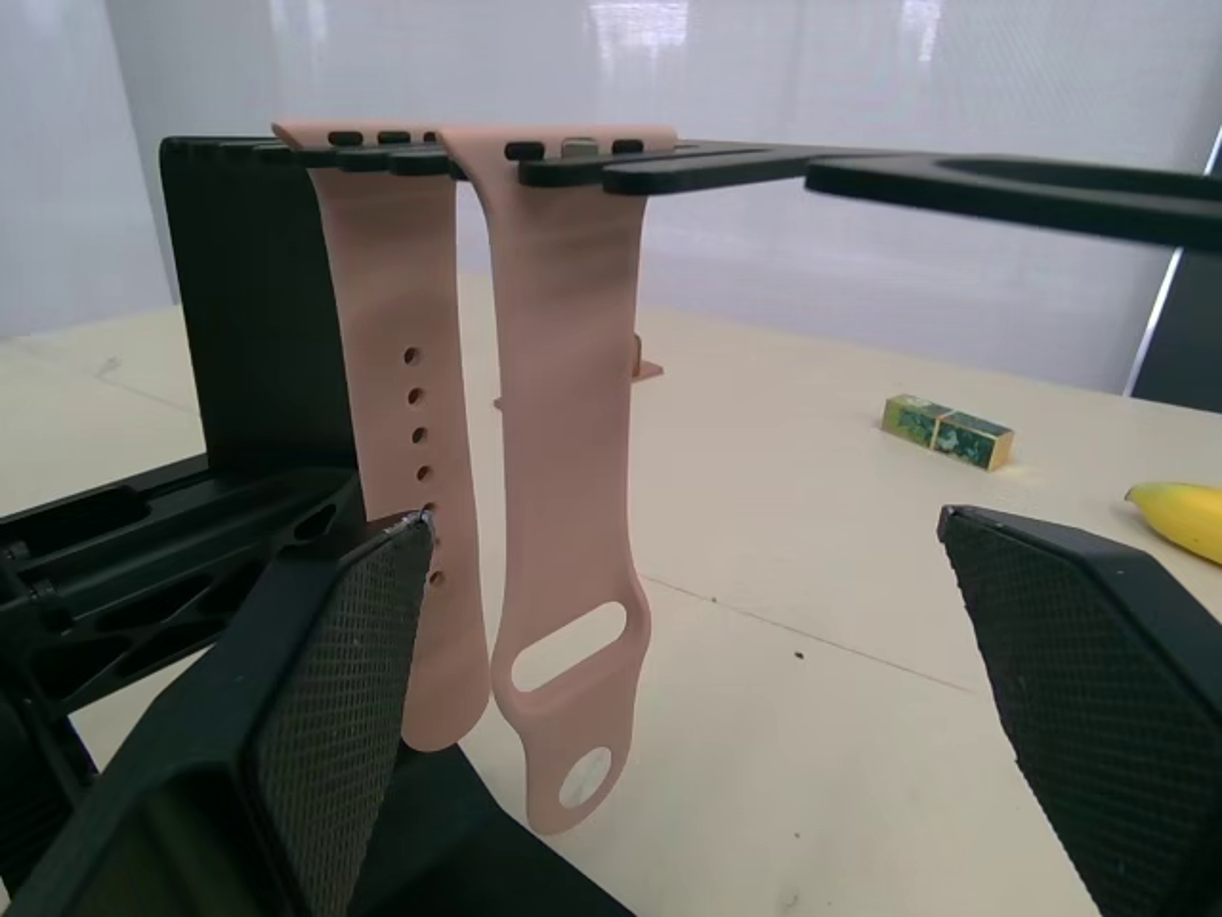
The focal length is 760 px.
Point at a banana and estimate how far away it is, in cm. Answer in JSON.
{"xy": [1180, 511], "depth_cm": 34.7}
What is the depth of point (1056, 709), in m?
0.076
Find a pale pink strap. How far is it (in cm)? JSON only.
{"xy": [388, 224], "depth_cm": 10.8}
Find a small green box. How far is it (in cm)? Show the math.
Location: (930, 425)
Endpoints: (886, 408), (1008, 453)
Apparent span = √((1008 − 886)² + (453 − 408)²) = 130 px
True span ≈ 7.3 cm
Distance = focal length × true span / apparent span = 760 × 7.3 / 130 = 42.7 cm
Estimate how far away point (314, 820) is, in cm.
6.3
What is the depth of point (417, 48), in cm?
89.2
